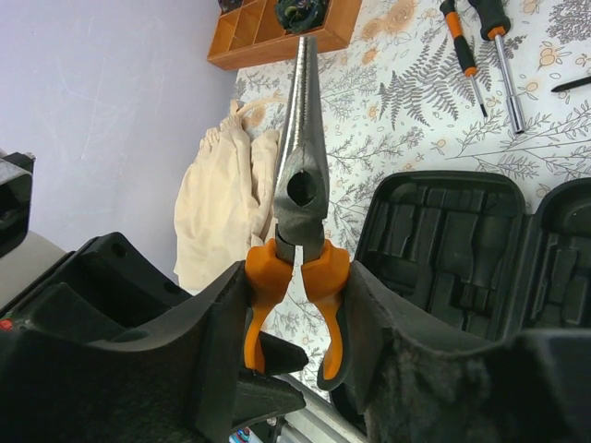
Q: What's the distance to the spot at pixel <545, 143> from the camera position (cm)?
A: 29.7
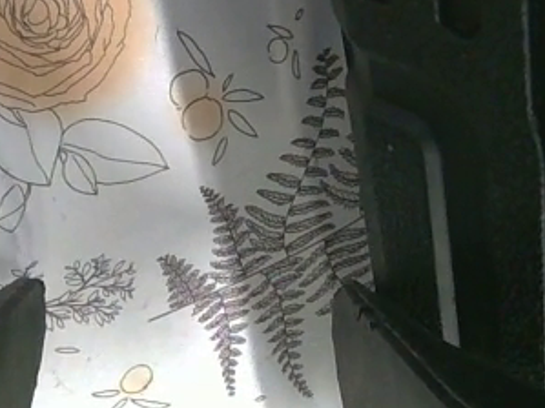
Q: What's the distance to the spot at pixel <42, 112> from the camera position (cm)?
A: 14.0
